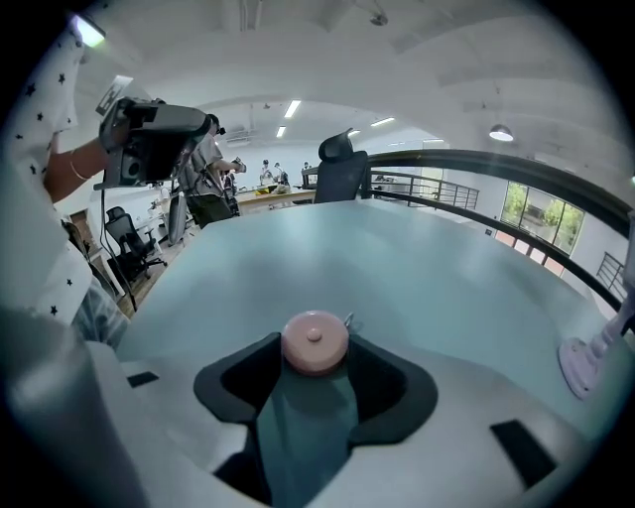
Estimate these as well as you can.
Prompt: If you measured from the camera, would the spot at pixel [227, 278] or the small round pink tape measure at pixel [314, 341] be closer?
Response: The small round pink tape measure at pixel [314, 341].

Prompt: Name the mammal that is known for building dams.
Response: The beaver

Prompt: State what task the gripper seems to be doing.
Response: It seems to be picking up or putting down a small round pink object on the table.

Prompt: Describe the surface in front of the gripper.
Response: It is a smooth, plain, pale blue-green tabletop.

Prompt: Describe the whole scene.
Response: A black-fingered gripper is at a small round pink object on a pale blue-green table in a large, bright indoor workspace. A person in a star-patterned white top stands on the left beside a dark device, with other people, office chairs and another table farther back. Black railings and windows with greenery outside are on the right.

